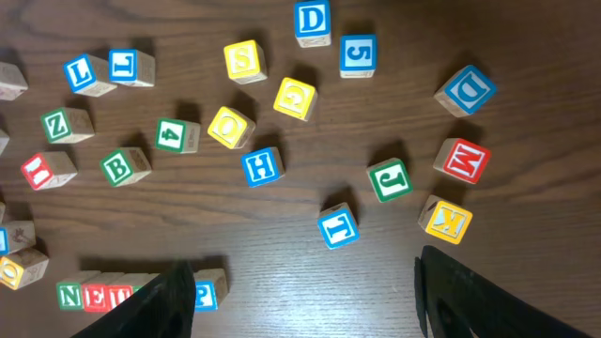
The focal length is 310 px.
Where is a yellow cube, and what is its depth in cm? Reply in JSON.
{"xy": [297, 94], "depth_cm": 27.0}
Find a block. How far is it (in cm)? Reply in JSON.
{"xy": [468, 89], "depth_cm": 24.8}
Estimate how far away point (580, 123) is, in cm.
26.4
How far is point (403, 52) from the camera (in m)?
0.282
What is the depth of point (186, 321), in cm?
9.0
